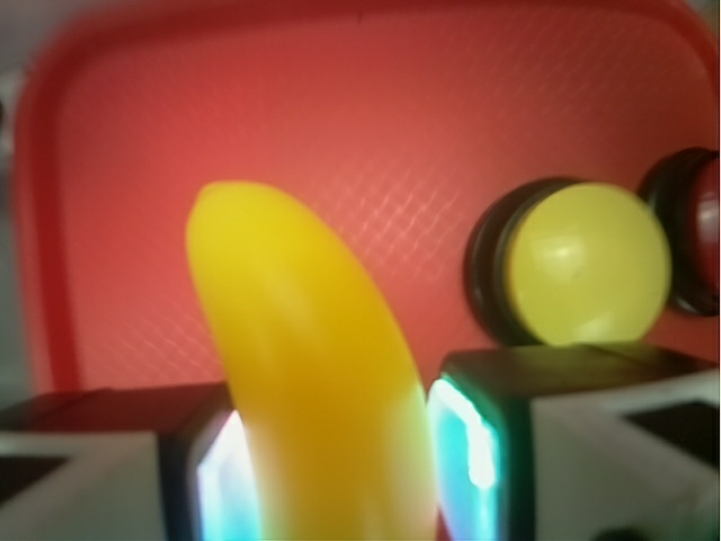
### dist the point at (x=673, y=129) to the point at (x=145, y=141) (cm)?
About 28.6 cm

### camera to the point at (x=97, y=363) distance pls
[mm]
About 190 mm

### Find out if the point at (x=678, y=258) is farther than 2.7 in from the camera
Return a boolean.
True

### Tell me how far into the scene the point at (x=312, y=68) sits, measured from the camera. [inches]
About 7.4 in

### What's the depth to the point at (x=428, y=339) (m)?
About 0.186 m

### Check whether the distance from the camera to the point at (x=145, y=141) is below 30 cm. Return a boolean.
True

